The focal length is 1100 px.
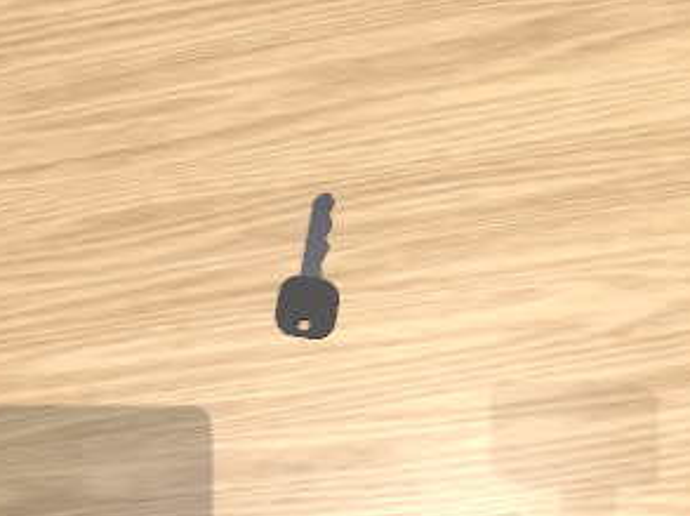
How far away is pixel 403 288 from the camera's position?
1.187 ft

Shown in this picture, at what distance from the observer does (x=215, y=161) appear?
374 mm

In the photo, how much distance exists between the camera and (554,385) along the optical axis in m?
0.353

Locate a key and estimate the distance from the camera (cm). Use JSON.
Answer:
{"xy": [309, 283], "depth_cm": 36.0}

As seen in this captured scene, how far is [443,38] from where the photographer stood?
1.252ft

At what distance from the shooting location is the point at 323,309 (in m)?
0.357

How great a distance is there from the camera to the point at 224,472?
13.75 inches

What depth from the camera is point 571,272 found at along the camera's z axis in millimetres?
361
